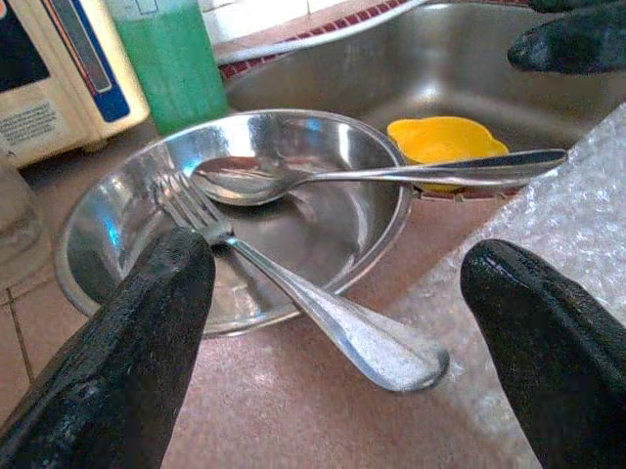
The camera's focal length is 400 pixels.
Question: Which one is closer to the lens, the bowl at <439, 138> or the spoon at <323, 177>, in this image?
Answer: The spoon.

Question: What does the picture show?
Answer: It shows black gripper fingers near a metal bowl holding a fork and a spoon, on a counter next to a sink.

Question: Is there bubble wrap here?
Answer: Yes, there is a clear sheet of what looks like bubble wrap on the right.

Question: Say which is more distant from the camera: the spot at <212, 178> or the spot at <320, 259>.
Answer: The spot at <212, 178>.

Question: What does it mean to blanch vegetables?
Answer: Boil briefly, then chill in ice water.

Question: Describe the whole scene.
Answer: A shiny metal bowl sits on a tiled counter beside a sink, with a fork and a spoon resting in it. A container of green liquid and a cream-colored device stand behind it, and a yellow item is near the sink. Black gripper fingers reach in from the edges, and a clear bubbly plastic sheet lies on the right.

